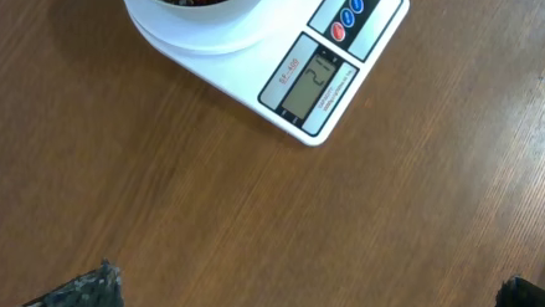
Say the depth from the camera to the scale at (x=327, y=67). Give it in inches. In camera coordinates, the scale at (x=327, y=67) has a depth of 12.6 inches.
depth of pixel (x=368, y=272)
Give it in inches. Relative to the camera, pixel (x=368, y=272) sits at a depth of 12.2 inches.
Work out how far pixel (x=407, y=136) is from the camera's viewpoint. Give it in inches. From the look of it, pixel (x=407, y=136) is 12.8 inches from the camera.
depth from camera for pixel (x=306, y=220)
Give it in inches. In this image, the depth of pixel (x=306, y=220) is roughly 12.6 inches.
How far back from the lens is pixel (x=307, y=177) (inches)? The z-distance from the camera to pixel (x=307, y=177) is 12.9 inches.
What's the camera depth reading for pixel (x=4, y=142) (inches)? From where the picture was taken, pixel (x=4, y=142) is about 14.0 inches away.
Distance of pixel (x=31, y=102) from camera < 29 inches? Yes.
